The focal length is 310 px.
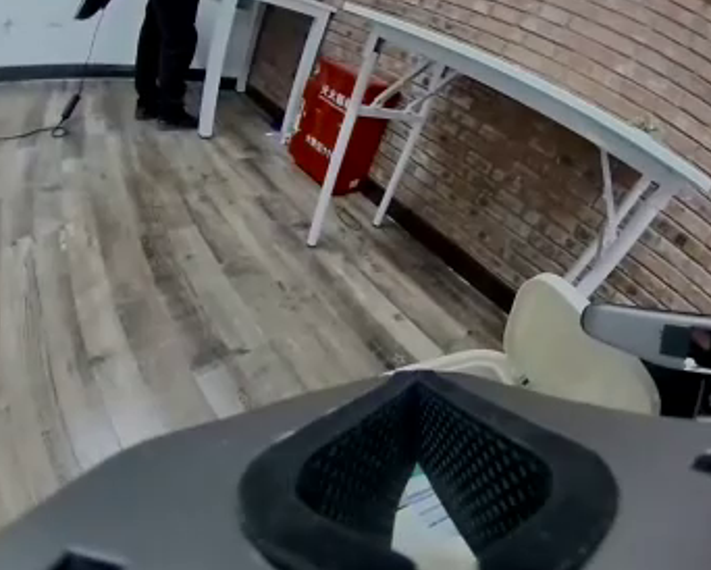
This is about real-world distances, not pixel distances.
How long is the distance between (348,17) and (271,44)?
0.731 meters

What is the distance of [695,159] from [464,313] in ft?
2.945

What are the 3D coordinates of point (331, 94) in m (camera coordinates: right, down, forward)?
(-0.123, -0.782, 1.152)

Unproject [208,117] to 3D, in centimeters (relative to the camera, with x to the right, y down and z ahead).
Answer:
(-72.8, -75.5, 130.9)

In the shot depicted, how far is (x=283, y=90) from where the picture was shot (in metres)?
1.663

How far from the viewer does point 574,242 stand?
87.8cm

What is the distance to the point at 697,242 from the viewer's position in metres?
0.596

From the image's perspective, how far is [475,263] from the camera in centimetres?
117.1

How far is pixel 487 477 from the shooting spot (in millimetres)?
77

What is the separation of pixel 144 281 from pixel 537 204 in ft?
3.967

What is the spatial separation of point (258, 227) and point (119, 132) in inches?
34.37

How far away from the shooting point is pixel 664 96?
514mm

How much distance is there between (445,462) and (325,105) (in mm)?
1382

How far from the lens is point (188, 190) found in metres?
1.075

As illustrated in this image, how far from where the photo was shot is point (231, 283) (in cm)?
87.6

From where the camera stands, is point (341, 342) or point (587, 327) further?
point (341, 342)

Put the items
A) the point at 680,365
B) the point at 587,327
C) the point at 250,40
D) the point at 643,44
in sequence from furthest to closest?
the point at 250,40
the point at 643,44
the point at 587,327
the point at 680,365

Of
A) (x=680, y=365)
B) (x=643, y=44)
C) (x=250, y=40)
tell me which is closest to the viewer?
(x=680, y=365)

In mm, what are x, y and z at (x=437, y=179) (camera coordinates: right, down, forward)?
(324, -413, 1161)

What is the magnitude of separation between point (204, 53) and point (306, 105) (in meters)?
1.179

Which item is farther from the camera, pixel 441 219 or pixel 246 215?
pixel 441 219

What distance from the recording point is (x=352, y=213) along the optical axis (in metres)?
1.312

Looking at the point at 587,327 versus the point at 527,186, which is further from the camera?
the point at 527,186
